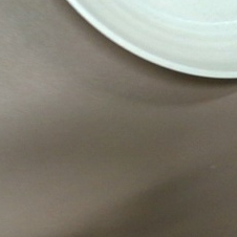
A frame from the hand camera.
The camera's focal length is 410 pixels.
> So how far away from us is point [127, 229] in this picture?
Around 21.4 cm.
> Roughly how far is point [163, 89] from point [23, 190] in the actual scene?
Estimated: 8.9 cm.
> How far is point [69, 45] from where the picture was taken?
Estimated at 20.6 cm.
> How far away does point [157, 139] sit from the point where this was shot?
21.6 cm, roughly.
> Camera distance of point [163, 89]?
About 21.5 cm from the camera.
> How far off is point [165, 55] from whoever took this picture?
It's 19.5 cm away.
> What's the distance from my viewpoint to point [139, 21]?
Roughly 19.8 cm from the viewpoint.
